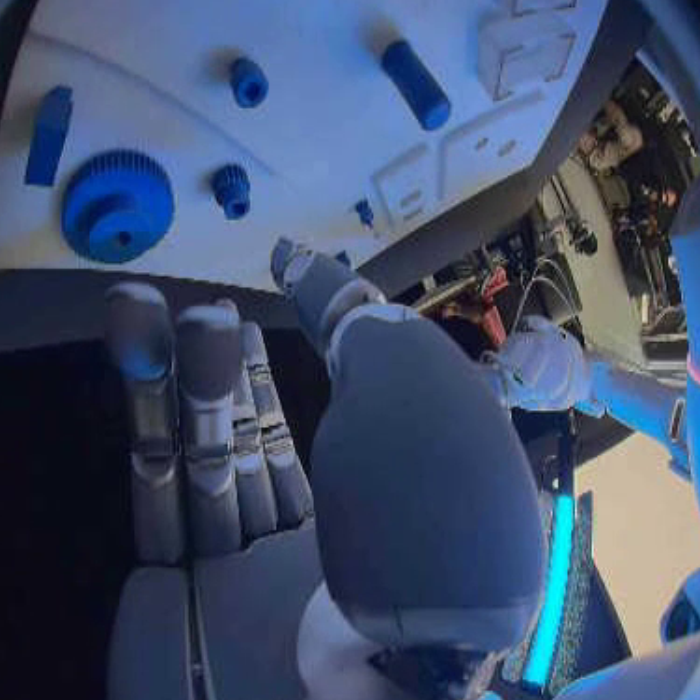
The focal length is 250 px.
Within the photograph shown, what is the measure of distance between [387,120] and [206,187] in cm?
11.7

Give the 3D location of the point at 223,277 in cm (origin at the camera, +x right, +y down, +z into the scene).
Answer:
(-11.9, -5.8, 21.8)

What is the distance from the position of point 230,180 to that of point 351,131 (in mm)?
77

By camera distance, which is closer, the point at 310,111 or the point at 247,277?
the point at 310,111

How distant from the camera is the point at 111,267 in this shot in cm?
11.9

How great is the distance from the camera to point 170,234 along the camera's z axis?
13.3 centimetres

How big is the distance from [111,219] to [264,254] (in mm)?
153

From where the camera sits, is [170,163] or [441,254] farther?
[441,254]

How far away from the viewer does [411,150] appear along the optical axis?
18.5cm

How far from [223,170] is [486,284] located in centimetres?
160.5

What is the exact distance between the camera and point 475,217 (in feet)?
1.352

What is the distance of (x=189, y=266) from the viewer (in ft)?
0.570

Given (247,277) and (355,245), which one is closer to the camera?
(247,277)

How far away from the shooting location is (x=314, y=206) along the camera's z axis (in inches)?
7.88

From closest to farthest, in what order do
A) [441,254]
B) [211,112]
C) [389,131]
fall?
1. [211,112]
2. [389,131]
3. [441,254]

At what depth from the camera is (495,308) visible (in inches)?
60.90

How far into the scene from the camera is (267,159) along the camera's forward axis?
0.423 ft

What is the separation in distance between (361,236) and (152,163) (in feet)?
0.788

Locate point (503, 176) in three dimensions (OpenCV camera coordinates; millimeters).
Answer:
(208, -189, 282)

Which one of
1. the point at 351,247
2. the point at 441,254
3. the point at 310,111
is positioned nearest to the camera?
the point at 310,111

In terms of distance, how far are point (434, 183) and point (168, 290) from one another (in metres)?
0.275

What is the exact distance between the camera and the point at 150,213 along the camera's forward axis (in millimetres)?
93

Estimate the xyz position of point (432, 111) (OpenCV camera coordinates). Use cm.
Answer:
(3.8, -8.4, 9.2)
